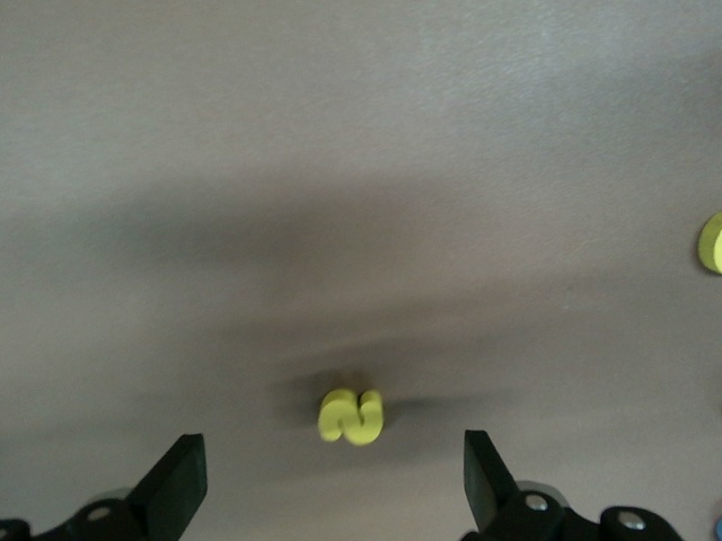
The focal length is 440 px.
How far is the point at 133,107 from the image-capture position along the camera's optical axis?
5.62 inches

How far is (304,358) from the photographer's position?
0.556 ft

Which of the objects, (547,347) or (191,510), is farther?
(547,347)

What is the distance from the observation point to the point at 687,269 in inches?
6.27

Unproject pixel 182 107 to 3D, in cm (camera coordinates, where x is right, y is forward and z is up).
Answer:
(-6.0, 14.3, 5.5)

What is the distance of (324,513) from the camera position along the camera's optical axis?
7.56 inches

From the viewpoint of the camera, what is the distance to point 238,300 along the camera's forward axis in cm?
16.3

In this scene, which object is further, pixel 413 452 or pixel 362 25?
pixel 413 452

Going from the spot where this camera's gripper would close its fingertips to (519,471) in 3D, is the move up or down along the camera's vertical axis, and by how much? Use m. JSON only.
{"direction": "down", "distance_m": 0.022}

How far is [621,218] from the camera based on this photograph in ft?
0.504

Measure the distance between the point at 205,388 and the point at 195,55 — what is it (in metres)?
0.121

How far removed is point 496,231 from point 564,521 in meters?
0.091

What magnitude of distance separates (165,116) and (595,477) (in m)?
0.220

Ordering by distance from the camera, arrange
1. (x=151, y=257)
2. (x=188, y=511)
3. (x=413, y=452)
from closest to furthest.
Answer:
(x=188, y=511) → (x=151, y=257) → (x=413, y=452)

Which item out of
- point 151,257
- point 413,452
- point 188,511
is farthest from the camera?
point 413,452

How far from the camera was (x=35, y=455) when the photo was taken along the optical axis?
18.3 centimetres

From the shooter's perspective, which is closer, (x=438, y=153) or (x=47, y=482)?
(x=438, y=153)

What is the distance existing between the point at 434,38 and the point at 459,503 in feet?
0.603

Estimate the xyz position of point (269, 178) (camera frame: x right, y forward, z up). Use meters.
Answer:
(-0.033, 0.150, 0.033)

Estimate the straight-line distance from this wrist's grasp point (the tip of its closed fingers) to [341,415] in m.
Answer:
0.009

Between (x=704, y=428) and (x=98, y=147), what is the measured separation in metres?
0.256

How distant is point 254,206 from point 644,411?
0.174 metres

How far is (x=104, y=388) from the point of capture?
173 mm

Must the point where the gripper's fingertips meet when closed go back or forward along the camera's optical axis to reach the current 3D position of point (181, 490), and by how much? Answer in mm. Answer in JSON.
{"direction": "back", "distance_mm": 35}

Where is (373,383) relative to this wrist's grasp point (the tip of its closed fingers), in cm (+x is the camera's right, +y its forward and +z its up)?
(1.4, 0.9, 1.9)

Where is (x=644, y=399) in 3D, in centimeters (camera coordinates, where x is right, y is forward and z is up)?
(11.3, 17.5, -5.0)

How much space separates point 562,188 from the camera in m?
0.151
